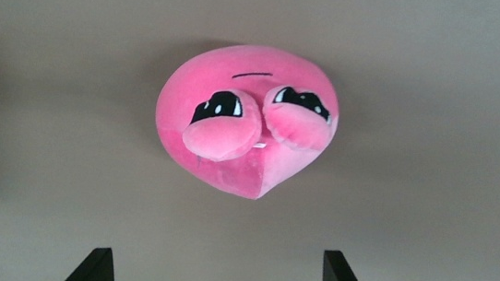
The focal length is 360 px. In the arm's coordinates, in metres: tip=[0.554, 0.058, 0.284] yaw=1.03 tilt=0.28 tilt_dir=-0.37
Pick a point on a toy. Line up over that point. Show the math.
Toy: pixel (246, 113)
Going straight down, the gripper lands at: (222, 161)
Gap right in the picture ≈ 0.019 m
Gap up in the picture ≈ 0.030 m
Picture right, in the arm's axes = (cos(yaw), sin(yaw)) = (cos(1.03), sin(1.03)) = (0.515, 0.857)
Picture up, in the arm's axes = (-sin(yaw), cos(yaw)) = (-0.857, 0.515)
Move = gap right × picture right + gap up × picture up = 0.019 × (0.515, 0.857) + 0.030 × (-0.857, 0.515) = (-0.016, 0.032) m
Goal = tip + move = (0.554, 0.058) + (-0.016, 0.032) = (0.538, 0.090) m
Length of the move = √((-0.016)² + 0.032²) = 0.036 m
Lined up already (within 0.02 m)? 0.036 ≥ 0.02, so no
